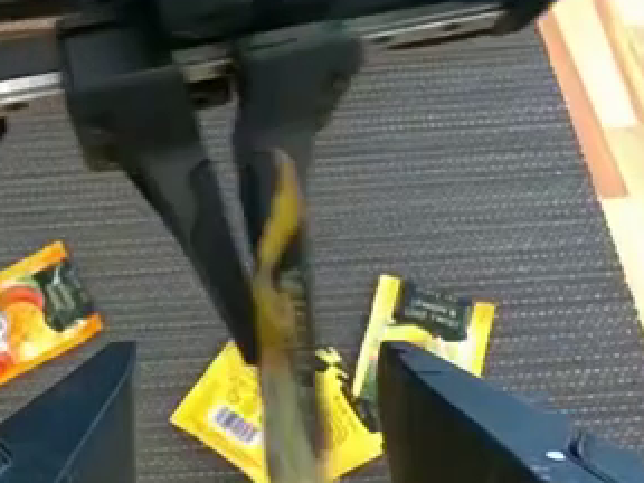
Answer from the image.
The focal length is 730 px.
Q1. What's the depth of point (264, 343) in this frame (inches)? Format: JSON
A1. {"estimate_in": 6.6}

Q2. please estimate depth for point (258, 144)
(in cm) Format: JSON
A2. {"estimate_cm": 17.8}

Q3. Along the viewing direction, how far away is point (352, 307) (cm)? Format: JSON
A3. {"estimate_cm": 43.2}

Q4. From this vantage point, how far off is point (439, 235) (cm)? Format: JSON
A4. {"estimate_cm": 46.1}

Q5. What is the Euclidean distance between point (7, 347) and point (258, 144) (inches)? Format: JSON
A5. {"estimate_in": 11.2}

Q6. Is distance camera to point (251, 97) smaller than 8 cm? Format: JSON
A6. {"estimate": false}

